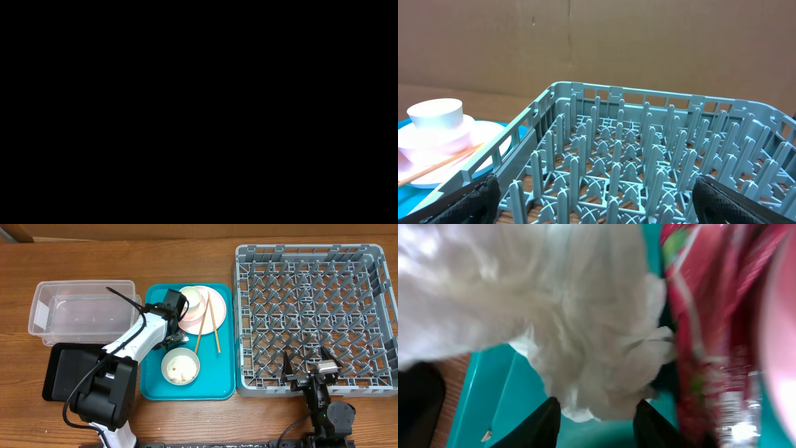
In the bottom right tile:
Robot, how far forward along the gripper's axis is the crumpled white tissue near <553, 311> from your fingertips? 2.2 centimetres
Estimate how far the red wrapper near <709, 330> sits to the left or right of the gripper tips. 4.0 centimetres to the right
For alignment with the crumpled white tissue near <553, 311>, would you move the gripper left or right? left
